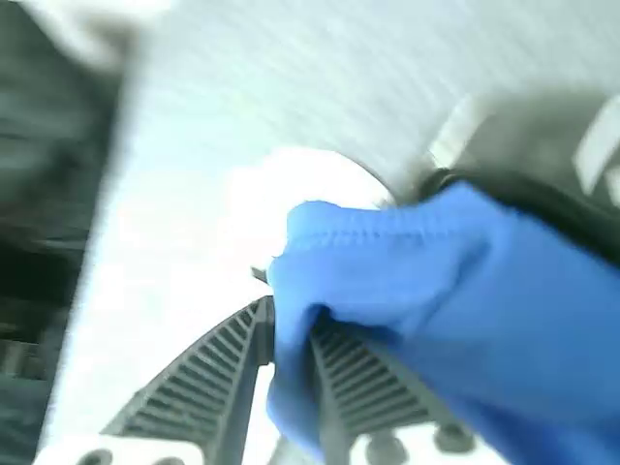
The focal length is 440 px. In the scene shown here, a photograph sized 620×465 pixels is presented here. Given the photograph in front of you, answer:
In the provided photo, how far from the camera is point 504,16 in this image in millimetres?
326

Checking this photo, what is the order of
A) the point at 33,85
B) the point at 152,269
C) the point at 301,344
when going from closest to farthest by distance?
the point at 301,344 < the point at 152,269 < the point at 33,85

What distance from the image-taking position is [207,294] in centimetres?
38.2

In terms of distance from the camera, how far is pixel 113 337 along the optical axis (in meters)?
0.418

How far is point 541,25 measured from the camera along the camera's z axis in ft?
1.021

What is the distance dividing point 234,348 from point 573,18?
1.087 feet

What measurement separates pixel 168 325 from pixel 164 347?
18 mm

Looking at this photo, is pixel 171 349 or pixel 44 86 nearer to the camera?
pixel 171 349

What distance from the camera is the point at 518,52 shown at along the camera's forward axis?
31.3cm

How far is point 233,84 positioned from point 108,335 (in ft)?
0.902

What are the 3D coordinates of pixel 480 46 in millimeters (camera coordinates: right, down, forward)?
(129, -140, 329)

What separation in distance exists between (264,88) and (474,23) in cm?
19.0

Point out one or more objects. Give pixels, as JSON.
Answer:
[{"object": "blue shirt", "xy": [455, 292]}]

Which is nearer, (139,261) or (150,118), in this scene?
(139,261)

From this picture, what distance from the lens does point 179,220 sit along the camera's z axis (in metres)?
0.424

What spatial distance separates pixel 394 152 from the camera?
1.109ft

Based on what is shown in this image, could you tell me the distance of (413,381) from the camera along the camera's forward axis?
9.4cm

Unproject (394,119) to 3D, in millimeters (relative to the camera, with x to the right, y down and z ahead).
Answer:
(69, -90, 346)
